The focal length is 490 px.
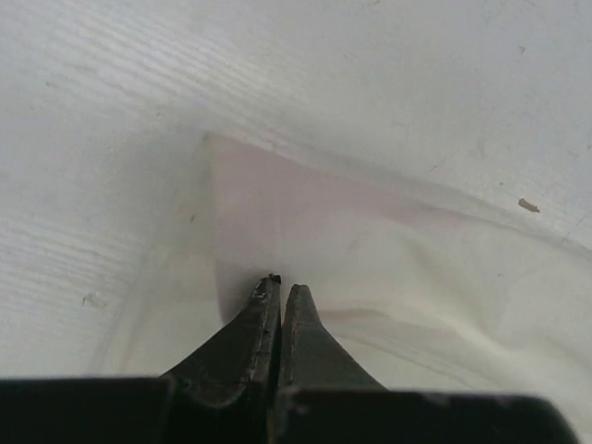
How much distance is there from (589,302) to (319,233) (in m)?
0.148

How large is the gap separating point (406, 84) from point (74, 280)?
0.154 metres

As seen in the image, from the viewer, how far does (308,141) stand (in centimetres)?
19.6

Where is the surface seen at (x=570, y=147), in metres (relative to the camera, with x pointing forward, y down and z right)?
(0.222, -0.035, 0.127)

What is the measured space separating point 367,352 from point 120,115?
145mm

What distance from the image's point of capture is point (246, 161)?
0.193 meters

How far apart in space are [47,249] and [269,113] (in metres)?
0.099

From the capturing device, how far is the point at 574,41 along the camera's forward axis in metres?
0.213

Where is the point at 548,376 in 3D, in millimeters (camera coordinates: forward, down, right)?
(243, 80, 130)

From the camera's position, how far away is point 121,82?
17.8cm

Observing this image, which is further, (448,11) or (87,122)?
(448,11)

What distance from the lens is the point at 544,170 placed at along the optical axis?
221mm

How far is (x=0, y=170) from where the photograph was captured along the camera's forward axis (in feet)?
0.574

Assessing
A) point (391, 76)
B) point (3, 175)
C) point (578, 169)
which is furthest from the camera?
point (578, 169)

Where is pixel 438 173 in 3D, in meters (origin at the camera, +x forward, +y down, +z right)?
(0.211, -0.021, 0.062)

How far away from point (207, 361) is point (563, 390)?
0.234 m

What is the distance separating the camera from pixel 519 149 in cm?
21.7

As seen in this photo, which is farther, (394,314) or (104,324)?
(394,314)

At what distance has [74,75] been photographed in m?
0.175

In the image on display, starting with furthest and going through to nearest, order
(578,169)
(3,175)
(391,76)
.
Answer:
(578,169) > (391,76) > (3,175)

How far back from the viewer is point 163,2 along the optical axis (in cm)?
17.7

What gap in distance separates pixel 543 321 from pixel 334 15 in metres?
0.174

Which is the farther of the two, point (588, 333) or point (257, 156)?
point (588, 333)
